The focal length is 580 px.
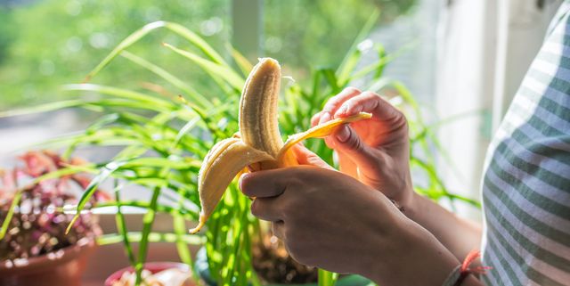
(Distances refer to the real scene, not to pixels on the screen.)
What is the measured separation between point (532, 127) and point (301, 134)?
29 centimetres

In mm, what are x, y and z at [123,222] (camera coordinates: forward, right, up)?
(788, -219, -107)

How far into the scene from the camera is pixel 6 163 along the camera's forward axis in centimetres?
178

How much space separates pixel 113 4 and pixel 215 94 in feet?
1.56

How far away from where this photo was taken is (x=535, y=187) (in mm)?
585

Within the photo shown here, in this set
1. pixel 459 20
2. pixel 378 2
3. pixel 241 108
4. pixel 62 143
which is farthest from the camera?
pixel 378 2

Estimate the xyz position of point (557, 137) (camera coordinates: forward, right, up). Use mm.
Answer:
(590, 276, 5)

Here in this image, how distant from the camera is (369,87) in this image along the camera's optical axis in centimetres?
98

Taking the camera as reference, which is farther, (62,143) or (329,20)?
(329,20)

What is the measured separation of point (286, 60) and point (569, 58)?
1074mm

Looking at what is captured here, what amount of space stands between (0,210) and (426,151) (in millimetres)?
750

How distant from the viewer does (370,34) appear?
150 centimetres

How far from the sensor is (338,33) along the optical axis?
1.69 metres

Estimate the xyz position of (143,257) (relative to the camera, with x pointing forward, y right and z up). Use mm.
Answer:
(785, -190, -155)

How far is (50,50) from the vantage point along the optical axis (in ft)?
6.25

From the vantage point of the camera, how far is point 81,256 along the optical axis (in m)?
1.00

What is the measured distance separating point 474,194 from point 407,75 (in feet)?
1.27

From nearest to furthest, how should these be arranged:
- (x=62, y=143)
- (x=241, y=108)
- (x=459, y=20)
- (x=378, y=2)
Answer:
(x=241, y=108) → (x=62, y=143) → (x=459, y=20) → (x=378, y=2)

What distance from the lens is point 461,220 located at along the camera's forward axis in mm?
821

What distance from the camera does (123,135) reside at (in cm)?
92

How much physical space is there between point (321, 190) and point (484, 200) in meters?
0.29

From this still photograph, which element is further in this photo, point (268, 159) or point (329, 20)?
point (329, 20)
